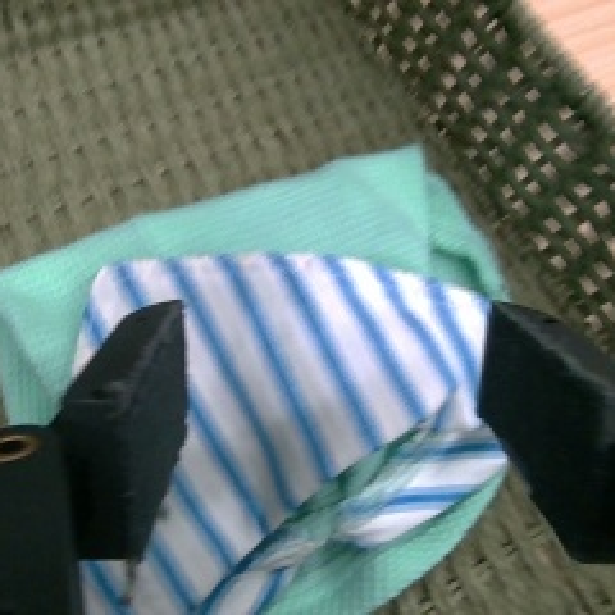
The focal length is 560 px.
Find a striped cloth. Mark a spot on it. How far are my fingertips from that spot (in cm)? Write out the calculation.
Where the fingertips would meet: at (334, 344), depth ≈ 11.4 cm
Striped cloth: at (334, 339), depth ≈ 16.2 cm
Ahead = object depth - fingertip depth = 16.2 - 11.4 = 4.8 cm
Right of the fingertips ≈ 0.4 cm
Down from the fingertips ≈ 0.2 cm
Total distance = √(ahead² + right² + down²) = √(4.8² + 0.4² + 0.2²) = 4.8 cm
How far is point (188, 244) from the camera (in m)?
0.189
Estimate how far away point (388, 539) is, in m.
0.157
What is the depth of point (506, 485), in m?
0.181
